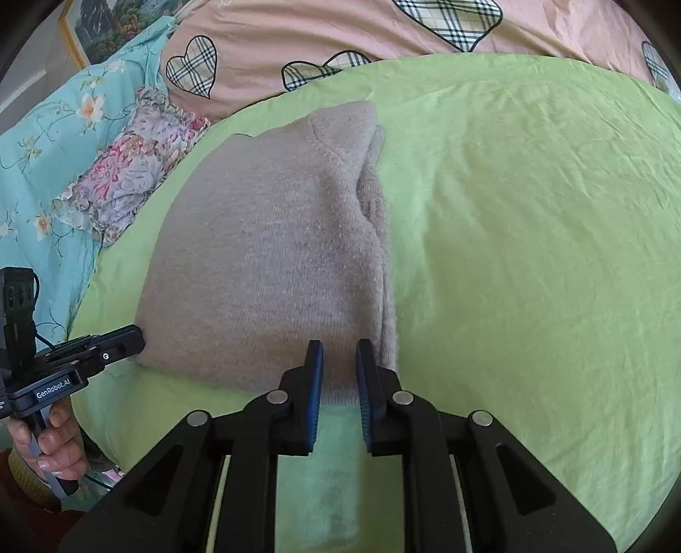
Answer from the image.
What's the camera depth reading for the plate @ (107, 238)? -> No plate in this image
Compare the depth of the green sheet @ (531, 238) and point (485, 215). Which is farther? -> Point (485, 215)
Does this frame include the floral pillow? Reply YES or NO. -> YES
